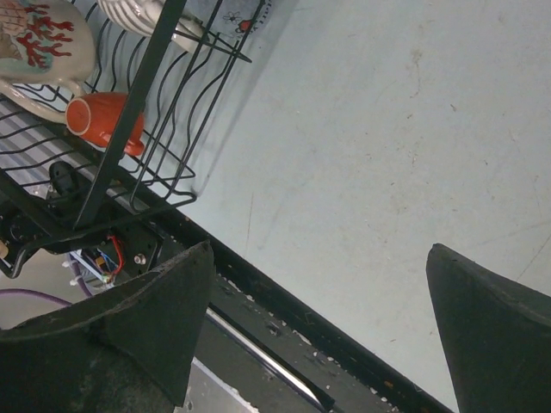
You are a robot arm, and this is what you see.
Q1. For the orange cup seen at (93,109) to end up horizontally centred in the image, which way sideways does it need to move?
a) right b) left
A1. a

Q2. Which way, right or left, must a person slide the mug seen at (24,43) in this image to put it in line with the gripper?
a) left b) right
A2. b

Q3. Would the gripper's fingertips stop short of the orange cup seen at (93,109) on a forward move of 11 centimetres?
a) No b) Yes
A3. b

